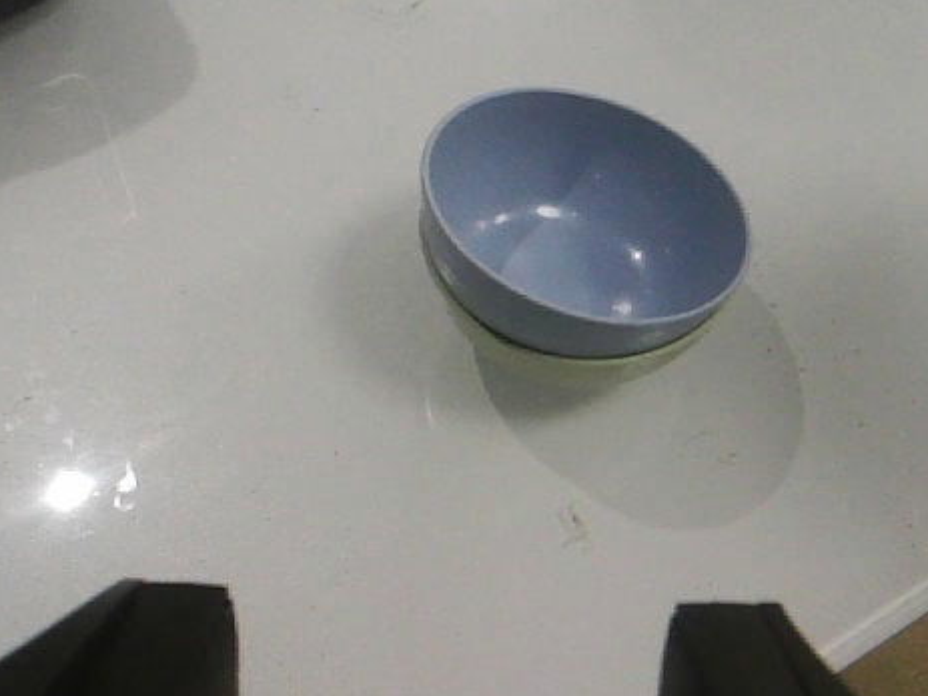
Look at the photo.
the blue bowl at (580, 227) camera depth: 44.7 centimeters
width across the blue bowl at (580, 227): 13.2 centimeters
